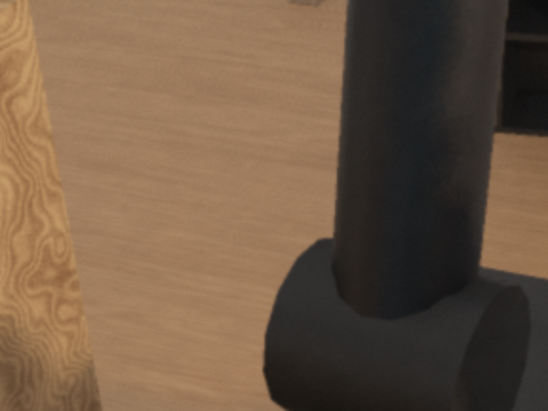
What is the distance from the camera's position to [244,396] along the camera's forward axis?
2023 millimetres

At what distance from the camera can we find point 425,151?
0.55 meters

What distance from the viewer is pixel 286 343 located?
596mm

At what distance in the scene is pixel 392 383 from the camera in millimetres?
569

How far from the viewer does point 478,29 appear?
1.754 ft
